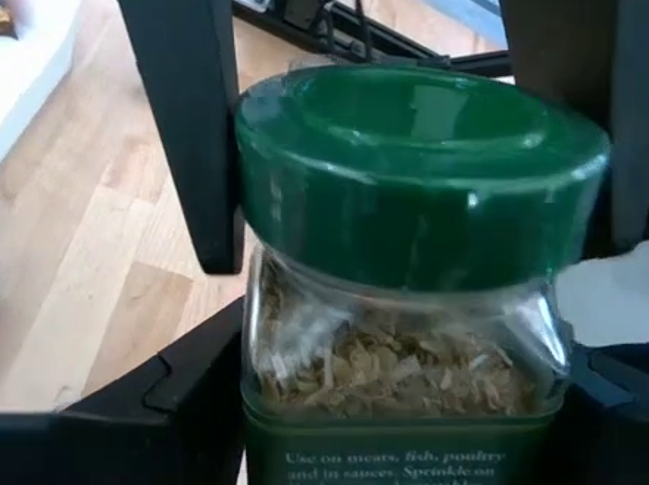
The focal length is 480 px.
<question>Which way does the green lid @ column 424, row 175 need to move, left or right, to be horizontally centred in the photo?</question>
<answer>left</answer>
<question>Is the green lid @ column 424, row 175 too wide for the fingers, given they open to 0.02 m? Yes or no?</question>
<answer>yes</answer>
